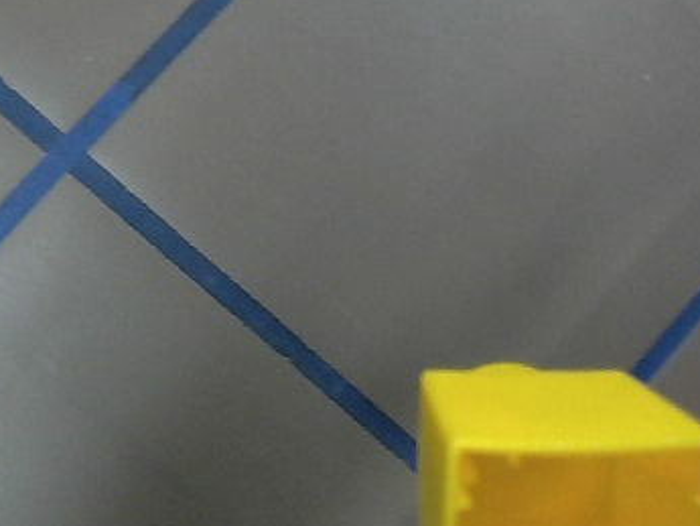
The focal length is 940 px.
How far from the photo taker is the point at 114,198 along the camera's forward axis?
14.33 inches

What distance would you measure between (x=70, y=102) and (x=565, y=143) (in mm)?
197

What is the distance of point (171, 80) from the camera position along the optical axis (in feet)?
1.202

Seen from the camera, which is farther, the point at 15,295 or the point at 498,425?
the point at 15,295

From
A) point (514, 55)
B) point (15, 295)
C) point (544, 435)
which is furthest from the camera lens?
point (514, 55)

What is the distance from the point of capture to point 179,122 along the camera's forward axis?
367 mm

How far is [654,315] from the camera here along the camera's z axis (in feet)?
1.311

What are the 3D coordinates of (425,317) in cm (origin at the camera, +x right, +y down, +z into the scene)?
(3.1, 2.3, 38.4)

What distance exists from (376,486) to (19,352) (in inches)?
5.89

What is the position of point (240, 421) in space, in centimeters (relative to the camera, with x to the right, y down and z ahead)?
(-4.4, 6.3, 37.4)

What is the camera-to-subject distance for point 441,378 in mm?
147

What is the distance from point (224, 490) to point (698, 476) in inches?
11.09

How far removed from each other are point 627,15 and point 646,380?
0.507 ft

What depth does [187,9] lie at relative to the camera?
367 mm

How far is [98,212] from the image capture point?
0.363 meters

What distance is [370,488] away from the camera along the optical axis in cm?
38.3

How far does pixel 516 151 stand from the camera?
1.273 ft

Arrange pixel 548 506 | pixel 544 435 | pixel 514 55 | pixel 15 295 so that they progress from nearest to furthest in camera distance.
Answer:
pixel 544 435 < pixel 548 506 < pixel 15 295 < pixel 514 55

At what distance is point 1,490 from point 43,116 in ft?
0.469

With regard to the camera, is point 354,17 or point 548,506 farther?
point 354,17

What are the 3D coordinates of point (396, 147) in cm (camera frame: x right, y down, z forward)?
(1.9, -4.6, 38.0)

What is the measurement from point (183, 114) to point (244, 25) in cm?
4.2
